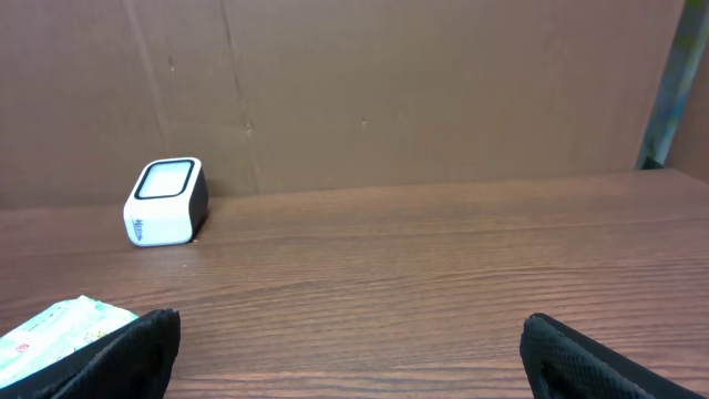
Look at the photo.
If you measured from the camera, would the point at (257, 28) or the point at (685, 269) be closer? Answer in a sentence. -> Of the point at (685, 269) and the point at (257, 28), the one nearer the lens is the point at (685, 269).
Depth of the point at (279, 99) from the viewer? No need to be exact. Answer in a sentence. -> The point at (279, 99) is at a depth of 574 millimeters.
Which has the larger distance to the camera, the point at (591, 151) or the point at (78, 355)? Answer in a sentence. -> Ranking the point at (591, 151) and the point at (78, 355) by depth, the farther comes out as the point at (591, 151).
Report the depth value at the point at (204, 323). No need to be exact. Answer in a sentence. -> The image puts the point at (204, 323) at a depth of 358 millimeters.
What's the range from the camera to the point at (691, 170)? No need to be exact. Answer in a sentence. -> From the viewpoint of this photo, the point at (691, 170) is 589 millimeters away.
How far is it from the point at (204, 323) over to the point at (691, 170)? No need to be exact. Answer in a sentence. -> Measured in 3D, the distance from the point at (204, 323) to the point at (691, 170) is 766 millimeters.
Report the point-to-point distance between the point at (591, 151) and the point at (685, 269). No need to be exact. Answer in a sentence. -> The vector from the point at (591, 151) to the point at (685, 269) has a length of 285 millimeters.
